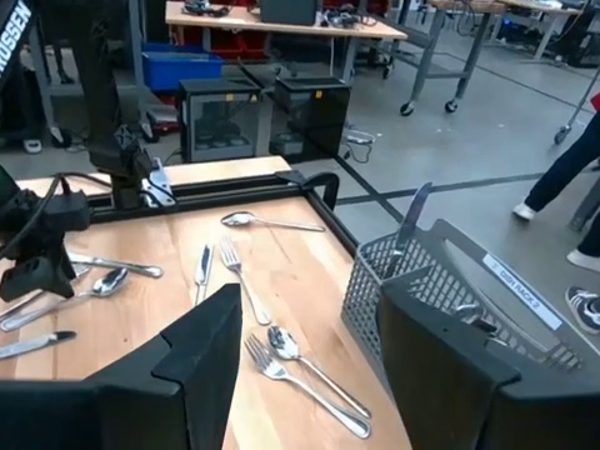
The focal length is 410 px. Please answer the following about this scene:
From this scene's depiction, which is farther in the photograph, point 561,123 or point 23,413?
point 561,123

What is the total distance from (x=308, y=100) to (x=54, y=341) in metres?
2.34

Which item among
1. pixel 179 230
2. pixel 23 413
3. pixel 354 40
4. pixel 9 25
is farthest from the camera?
pixel 354 40

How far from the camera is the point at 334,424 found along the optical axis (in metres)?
0.49

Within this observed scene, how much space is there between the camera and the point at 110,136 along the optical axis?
634 mm

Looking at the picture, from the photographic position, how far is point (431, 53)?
3570 millimetres

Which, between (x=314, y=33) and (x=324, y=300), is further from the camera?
(x=314, y=33)

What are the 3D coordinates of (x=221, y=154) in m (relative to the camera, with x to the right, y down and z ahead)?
(-0.521, -0.468, 2.641)

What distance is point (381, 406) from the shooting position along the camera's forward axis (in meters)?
0.52

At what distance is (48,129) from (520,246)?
3.04 metres

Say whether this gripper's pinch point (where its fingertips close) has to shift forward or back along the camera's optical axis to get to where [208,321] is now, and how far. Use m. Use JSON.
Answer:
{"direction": "back", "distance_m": 0.033}

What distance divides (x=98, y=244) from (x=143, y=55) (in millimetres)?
2318

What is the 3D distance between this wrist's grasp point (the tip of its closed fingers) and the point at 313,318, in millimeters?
526

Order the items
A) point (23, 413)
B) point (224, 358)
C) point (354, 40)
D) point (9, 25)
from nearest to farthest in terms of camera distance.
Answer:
point (23, 413)
point (224, 358)
point (9, 25)
point (354, 40)

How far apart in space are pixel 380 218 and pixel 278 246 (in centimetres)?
175.7

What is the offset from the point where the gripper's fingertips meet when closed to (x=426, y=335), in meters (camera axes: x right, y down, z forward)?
(0.021, 0.002, -0.032)

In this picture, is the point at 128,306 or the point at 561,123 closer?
the point at 128,306

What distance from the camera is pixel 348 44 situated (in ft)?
10.94

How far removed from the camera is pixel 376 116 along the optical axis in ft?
12.47

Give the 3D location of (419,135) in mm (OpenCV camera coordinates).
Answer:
(1025, -772, 3551)

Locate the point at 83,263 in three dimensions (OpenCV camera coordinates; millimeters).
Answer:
(-362, 64, 645)

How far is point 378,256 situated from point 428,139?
317.3 cm

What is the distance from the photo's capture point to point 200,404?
6.4cm

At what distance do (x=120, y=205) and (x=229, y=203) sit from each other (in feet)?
0.70

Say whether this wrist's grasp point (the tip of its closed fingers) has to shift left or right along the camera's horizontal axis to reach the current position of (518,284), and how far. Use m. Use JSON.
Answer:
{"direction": "right", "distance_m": 0.221}

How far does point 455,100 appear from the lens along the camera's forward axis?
4.11m

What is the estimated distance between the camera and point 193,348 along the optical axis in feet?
0.21
